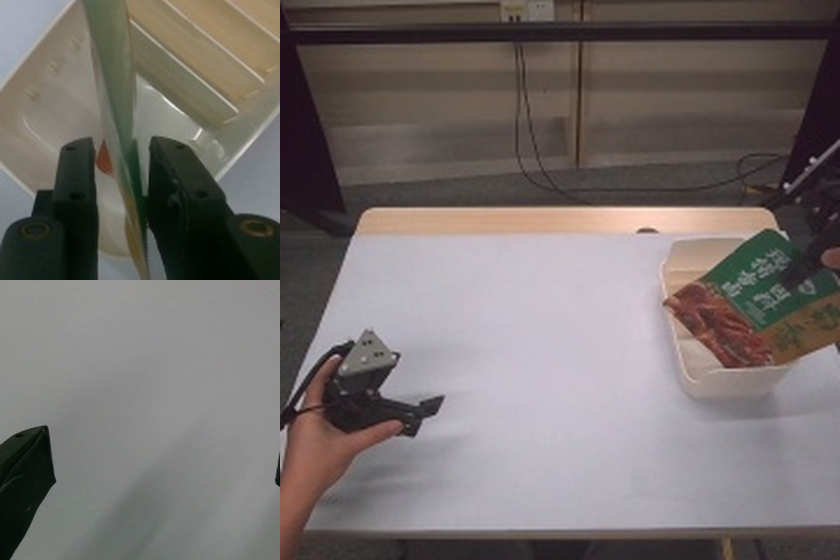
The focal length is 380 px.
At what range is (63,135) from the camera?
1.004ft

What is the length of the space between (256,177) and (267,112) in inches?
4.13

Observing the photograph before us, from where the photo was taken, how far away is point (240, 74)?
0.275 metres

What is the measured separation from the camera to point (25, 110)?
301 mm

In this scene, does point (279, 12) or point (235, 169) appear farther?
point (235, 169)

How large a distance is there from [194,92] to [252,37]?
53 mm

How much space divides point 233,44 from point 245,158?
0.301 feet

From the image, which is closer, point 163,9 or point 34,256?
point 34,256

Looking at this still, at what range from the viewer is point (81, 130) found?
30.7cm

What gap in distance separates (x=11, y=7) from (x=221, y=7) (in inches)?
6.51

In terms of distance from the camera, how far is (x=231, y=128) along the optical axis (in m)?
0.270

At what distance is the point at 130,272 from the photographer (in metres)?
0.309

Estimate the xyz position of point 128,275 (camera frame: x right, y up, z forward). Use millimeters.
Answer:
(-10, -110, 309)

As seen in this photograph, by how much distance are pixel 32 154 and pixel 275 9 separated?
200mm

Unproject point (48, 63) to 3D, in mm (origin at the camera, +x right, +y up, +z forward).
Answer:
(-74, 61, 298)

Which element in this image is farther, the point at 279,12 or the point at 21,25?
the point at 21,25

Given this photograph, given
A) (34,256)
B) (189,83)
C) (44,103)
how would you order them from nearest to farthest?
(34,256) < (189,83) < (44,103)

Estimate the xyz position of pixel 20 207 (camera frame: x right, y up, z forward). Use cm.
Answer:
(-9.9, -5.6, 30.5)

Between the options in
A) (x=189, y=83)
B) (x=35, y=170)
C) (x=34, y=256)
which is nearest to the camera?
(x=34, y=256)

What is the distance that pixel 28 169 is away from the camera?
9.93 inches

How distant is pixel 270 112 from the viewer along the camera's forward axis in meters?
0.226

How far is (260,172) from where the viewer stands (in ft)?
1.057

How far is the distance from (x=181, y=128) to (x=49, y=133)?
10.6 centimetres
